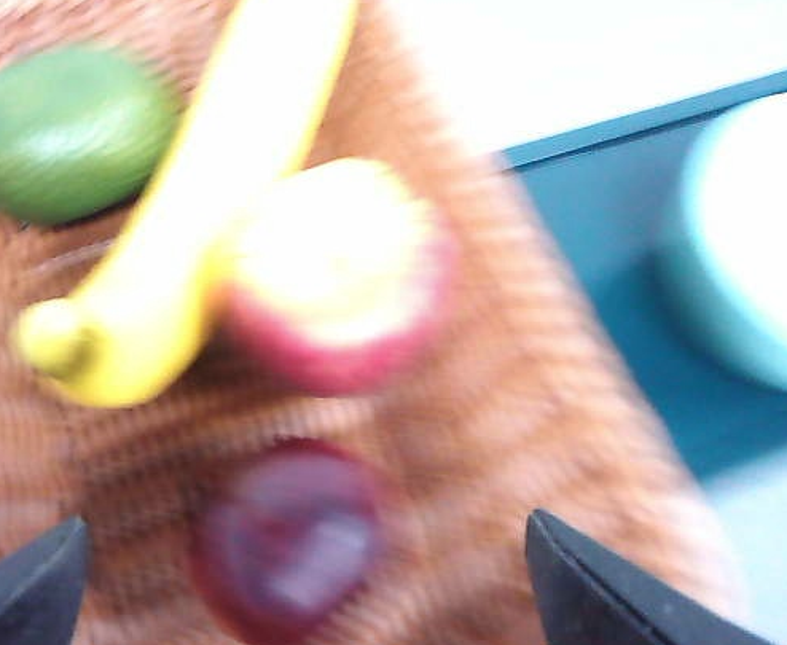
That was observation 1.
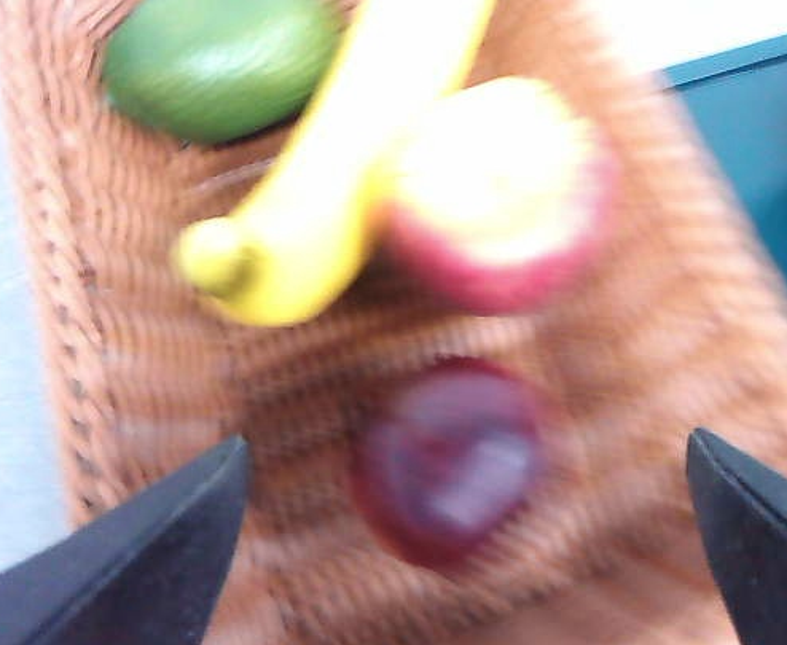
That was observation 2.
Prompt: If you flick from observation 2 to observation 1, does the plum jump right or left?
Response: left

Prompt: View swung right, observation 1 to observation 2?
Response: no

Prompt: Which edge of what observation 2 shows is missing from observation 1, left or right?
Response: left

